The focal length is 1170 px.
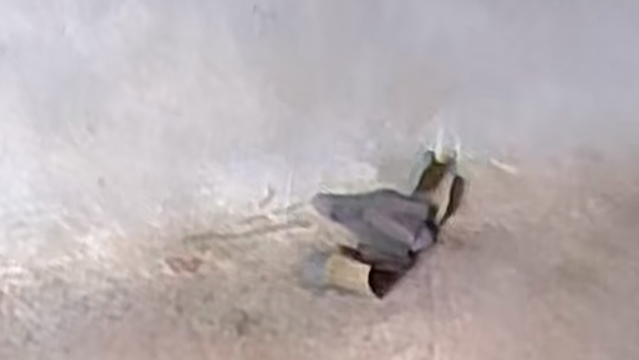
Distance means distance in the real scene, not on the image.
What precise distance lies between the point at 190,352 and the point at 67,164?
0.331 metres

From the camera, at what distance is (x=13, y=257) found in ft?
5.191

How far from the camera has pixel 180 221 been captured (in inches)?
61.13

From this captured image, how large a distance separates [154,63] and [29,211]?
0.262 metres

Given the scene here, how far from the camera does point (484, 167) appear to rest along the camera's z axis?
156.8 centimetres

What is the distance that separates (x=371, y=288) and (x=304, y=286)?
0.387 feet

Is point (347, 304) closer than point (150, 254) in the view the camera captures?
Yes

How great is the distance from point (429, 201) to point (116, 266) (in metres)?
0.413

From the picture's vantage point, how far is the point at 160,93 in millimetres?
1501

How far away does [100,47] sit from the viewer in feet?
4.882

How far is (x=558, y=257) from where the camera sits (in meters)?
1.451

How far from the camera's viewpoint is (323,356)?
133.2cm

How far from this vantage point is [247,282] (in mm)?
1491

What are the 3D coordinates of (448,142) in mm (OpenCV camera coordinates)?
(176, -51, 1599)

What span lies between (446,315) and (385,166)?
29.2 cm

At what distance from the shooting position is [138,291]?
1508 millimetres

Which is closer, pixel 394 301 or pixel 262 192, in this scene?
pixel 394 301

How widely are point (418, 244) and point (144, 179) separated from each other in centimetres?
36.3

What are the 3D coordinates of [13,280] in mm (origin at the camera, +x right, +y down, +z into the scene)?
(-393, 130, 1575)

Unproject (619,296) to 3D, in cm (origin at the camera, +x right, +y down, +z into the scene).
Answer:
(35.2, 13.8, 135.5)
